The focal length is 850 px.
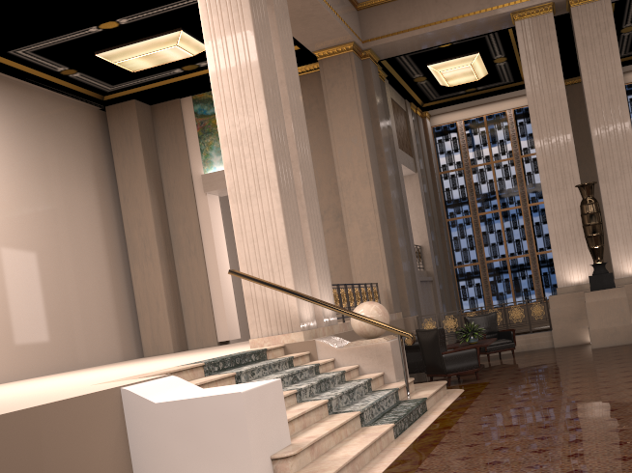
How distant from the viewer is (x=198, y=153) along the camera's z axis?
1839 cm

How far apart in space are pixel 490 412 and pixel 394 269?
842 centimetres

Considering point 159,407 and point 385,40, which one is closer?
point 159,407

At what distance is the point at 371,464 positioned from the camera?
21.9 ft

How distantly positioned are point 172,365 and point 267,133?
3411mm

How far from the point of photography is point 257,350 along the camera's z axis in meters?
9.82

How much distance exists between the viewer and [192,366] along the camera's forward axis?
8146mm

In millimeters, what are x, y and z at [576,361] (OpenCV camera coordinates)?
(3853, 1854, 12558)

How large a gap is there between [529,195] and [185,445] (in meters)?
19.0

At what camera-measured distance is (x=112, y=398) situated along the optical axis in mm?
5899

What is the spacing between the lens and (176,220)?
1842 centimetres

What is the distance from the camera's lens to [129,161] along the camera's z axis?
18.0 metres

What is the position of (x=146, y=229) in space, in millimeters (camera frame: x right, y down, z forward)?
(-3552, -145, 17837)

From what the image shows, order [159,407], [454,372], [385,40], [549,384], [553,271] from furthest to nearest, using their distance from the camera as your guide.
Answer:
[553,271], [385,40], [454,372], [549,384], [159,407]

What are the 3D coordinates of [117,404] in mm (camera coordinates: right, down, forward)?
(-1409, 1194, 5938)

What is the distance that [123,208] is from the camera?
18.0 meters

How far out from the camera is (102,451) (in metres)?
5.65

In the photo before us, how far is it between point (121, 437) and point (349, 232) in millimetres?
10939

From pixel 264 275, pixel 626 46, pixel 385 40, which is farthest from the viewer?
pixel 626 46

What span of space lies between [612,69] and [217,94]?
8.30 m

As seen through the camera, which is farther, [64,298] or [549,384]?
[64,298]

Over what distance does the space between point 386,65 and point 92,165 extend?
6697mm

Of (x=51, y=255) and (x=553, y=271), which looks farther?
(x=553, y=271)
